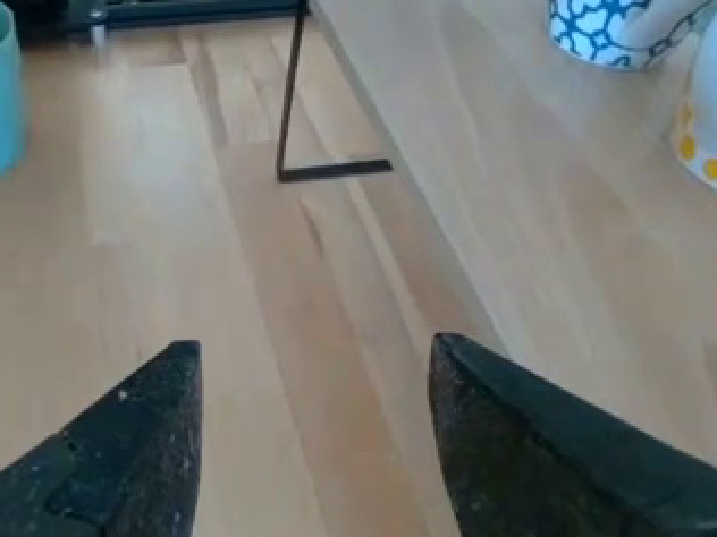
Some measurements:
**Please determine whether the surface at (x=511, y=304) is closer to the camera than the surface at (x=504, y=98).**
yep

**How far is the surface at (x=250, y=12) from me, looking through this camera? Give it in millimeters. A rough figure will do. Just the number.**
637

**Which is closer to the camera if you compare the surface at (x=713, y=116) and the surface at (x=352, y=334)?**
surface at (x=713, y=116)

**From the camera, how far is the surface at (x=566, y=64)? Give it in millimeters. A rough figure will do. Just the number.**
378

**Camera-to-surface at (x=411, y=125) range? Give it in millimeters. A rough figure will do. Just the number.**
330

